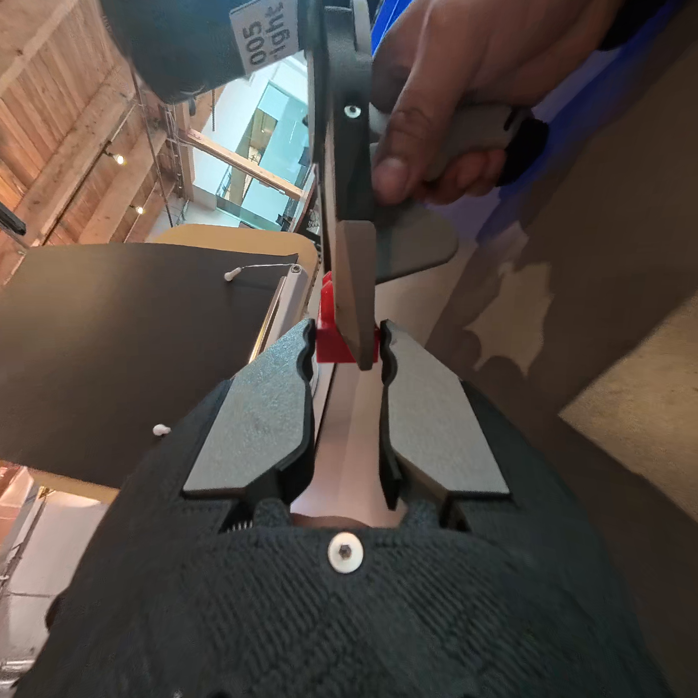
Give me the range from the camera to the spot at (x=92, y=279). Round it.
approximately 39cm
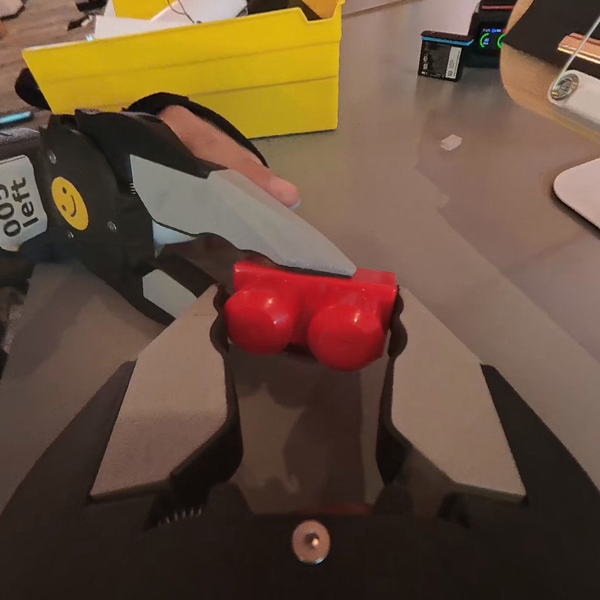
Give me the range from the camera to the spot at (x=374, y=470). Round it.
approximately 16cm
